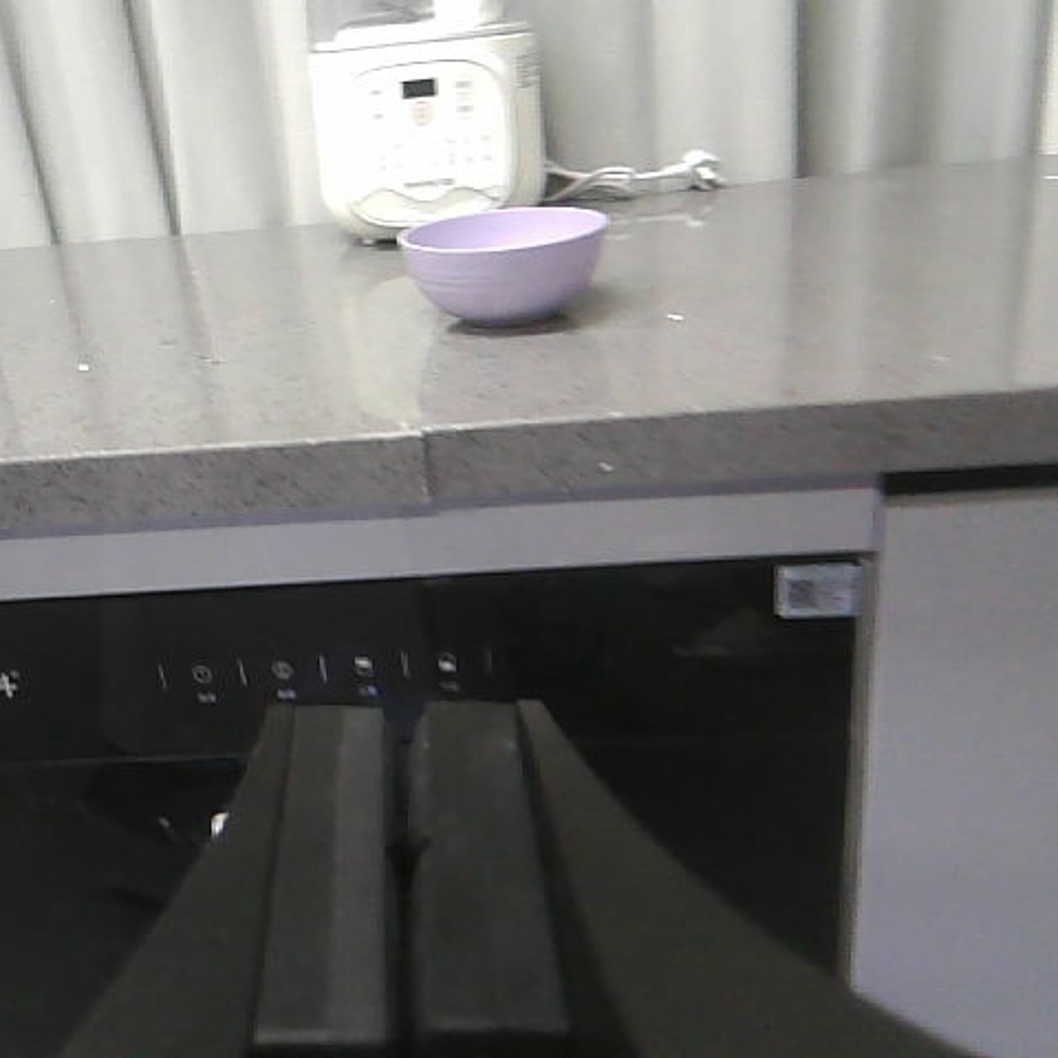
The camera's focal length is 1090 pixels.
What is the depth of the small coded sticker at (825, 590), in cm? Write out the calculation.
Physical size: about 4.2 cm
Endpoints: (776, 590), (858, 590)
Apparent size = 858 - 776 = 82 px
Distance from the camera = focal length * physical size / apparent size = 1090 * 4.2 / 82 = 55.8 cm
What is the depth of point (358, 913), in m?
0.08
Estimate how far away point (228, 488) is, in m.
0.57
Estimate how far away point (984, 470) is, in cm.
55.2
